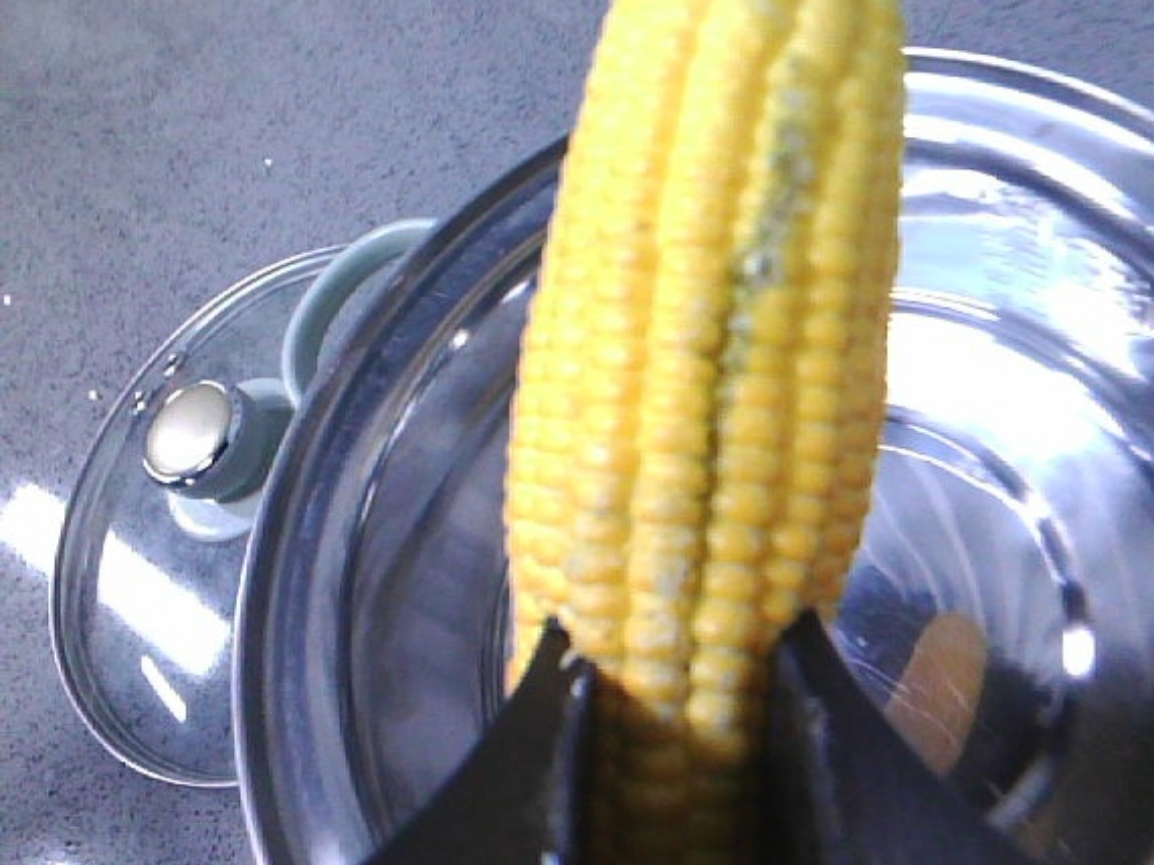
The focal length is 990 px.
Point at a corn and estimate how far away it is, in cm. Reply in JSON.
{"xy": [698, 407], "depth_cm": 9.1}
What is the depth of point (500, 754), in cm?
8.3
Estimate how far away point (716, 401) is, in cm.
9.2
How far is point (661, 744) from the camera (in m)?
0.091
